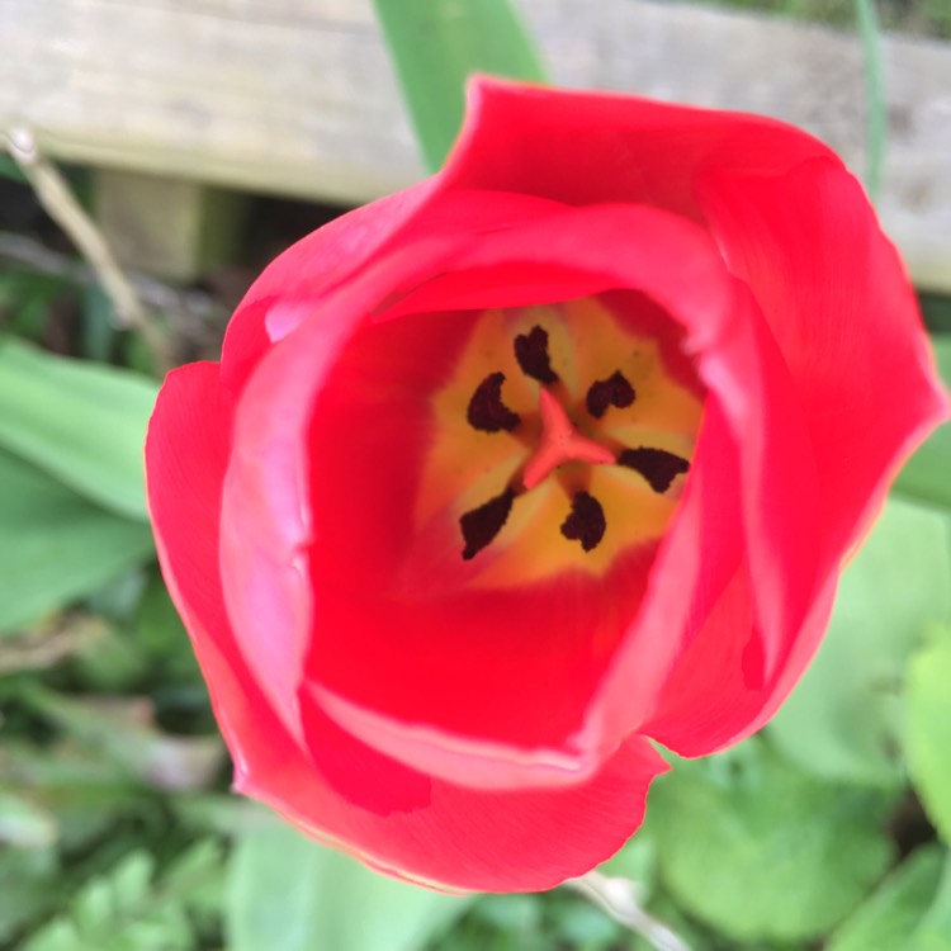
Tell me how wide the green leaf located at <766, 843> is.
32 mm
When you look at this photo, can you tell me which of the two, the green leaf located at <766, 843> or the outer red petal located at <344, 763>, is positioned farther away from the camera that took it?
the green leaf
